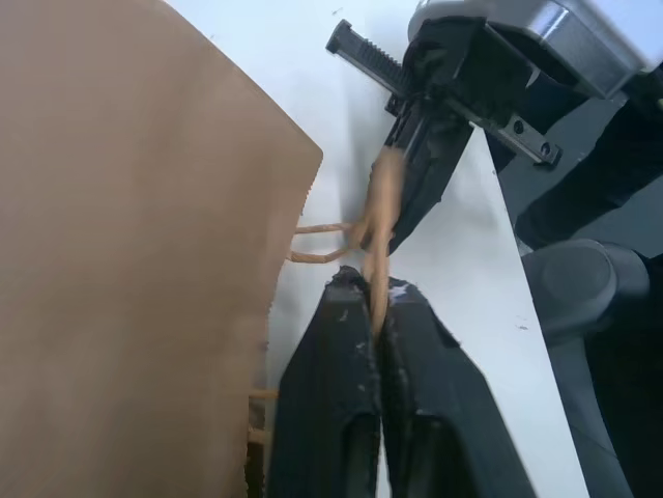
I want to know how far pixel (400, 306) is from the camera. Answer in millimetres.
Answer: 76 mm
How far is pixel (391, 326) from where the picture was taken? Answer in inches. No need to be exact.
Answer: 3 in
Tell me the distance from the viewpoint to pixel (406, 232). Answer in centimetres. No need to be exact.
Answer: 21 cm
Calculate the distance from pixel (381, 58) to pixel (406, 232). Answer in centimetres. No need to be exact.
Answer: 8 cm
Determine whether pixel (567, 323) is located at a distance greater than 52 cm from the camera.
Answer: no
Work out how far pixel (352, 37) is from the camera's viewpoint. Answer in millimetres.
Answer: 176 mm
